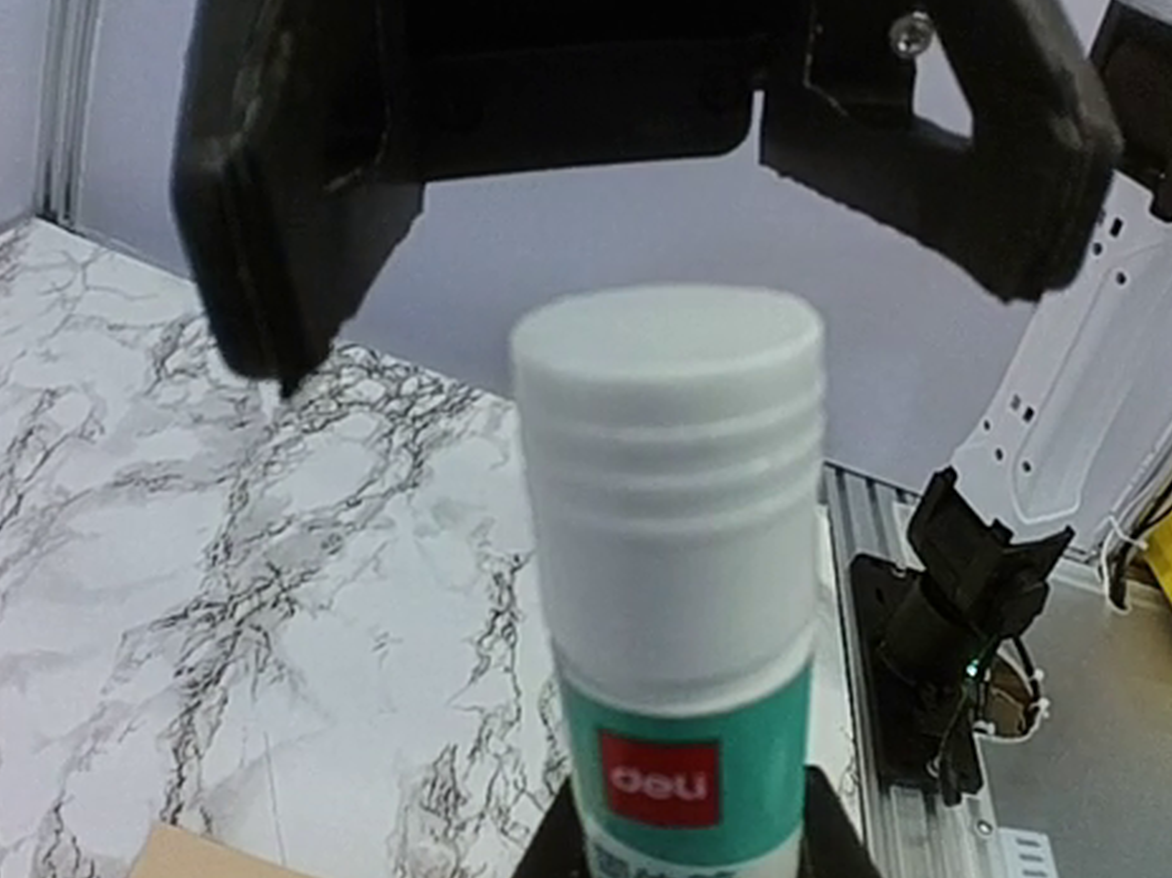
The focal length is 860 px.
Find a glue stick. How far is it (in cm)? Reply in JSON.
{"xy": [669, 401], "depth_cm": 4.3}
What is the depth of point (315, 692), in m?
0.35
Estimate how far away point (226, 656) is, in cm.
34.7
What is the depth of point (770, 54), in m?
0.12
